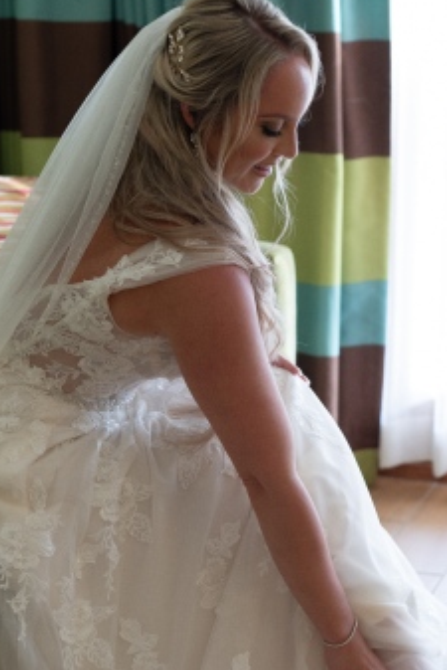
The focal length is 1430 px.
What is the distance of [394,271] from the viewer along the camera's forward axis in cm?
355

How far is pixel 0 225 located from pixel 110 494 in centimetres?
96

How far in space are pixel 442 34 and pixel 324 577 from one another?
184cm

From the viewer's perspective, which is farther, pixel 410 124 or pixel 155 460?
pixel 410 124

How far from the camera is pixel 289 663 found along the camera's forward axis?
6.55ft

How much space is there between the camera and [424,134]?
345 centimetres

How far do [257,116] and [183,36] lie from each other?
0.52 feet

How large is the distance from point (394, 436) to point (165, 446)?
1583 mm

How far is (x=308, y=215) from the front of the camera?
342 cm

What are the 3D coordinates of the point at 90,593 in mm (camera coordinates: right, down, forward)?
(-186, 361, 1997)

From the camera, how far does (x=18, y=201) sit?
294 cm

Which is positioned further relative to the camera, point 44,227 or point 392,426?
point 392,426

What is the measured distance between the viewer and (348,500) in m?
2.11

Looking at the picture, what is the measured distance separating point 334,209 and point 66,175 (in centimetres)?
133

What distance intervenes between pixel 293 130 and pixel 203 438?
0.47m

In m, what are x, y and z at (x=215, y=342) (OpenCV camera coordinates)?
(-0.01, 0.01, 1.92)

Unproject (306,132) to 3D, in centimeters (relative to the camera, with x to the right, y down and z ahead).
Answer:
(20, -48, 339)

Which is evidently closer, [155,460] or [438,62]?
[155,460]

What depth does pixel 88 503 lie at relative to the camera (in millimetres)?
2032

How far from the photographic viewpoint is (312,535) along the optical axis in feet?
6.35

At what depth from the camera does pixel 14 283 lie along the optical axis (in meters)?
2.14
